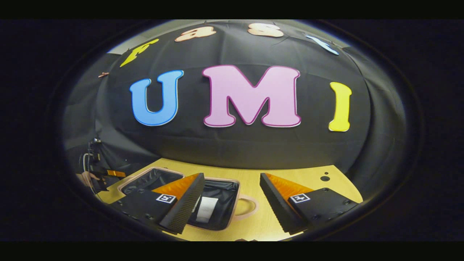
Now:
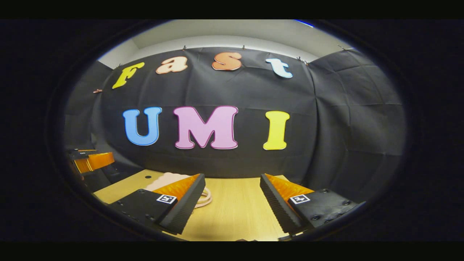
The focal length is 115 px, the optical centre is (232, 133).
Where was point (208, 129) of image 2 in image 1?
[260, 96]
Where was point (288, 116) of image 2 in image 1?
[350, 92]
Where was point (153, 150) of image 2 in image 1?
[171, 132]
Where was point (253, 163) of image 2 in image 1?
[313, 149]
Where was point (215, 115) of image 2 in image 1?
[269, 76]
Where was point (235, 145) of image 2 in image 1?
[298, 122]
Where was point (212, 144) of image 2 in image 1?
[264, 119]
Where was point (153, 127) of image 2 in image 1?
[170, 98]
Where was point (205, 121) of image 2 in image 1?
[254, 84]
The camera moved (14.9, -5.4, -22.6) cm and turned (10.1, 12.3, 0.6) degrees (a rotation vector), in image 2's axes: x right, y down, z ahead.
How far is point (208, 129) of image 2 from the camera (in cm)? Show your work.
Same point in image 1: (260, 96)
Lens distortion: too large to triangulate
Estimated depth ~ 66.0 cm
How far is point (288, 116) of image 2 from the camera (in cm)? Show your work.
Same point in image 1: (350, 92)
Lens distortion: too large to triangulate
Estimated depth ~ 70.4 cm
